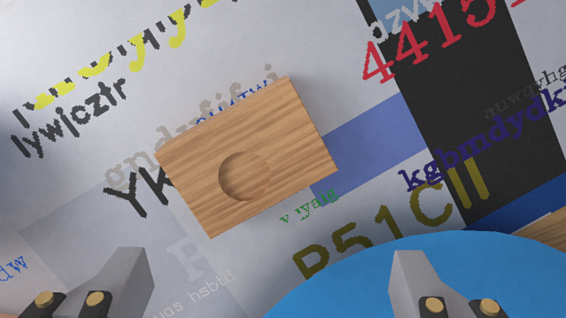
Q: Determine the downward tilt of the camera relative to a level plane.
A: 72°
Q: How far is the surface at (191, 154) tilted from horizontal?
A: 0°
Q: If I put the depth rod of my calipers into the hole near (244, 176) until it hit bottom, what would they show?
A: 0.4 centimetres
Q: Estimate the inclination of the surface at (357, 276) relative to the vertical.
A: 73°
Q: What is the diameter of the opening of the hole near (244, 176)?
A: 2.5 centimetres
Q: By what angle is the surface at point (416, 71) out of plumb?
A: 90°
